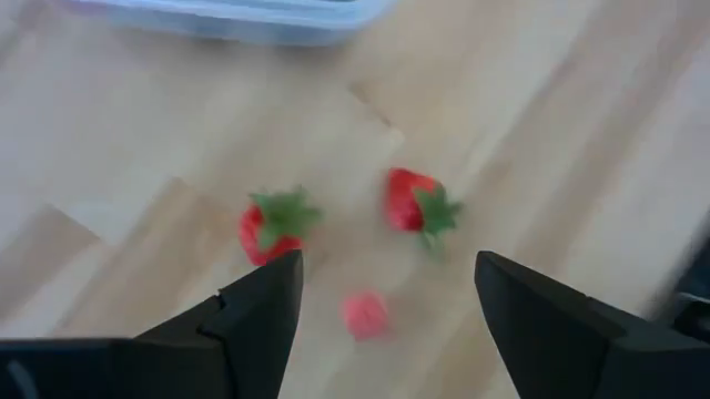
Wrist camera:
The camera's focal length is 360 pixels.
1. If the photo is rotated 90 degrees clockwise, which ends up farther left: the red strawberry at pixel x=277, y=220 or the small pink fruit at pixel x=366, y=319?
the small pink fruit
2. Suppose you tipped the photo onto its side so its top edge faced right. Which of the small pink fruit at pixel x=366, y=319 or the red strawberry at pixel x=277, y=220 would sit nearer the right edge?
the red strawberry
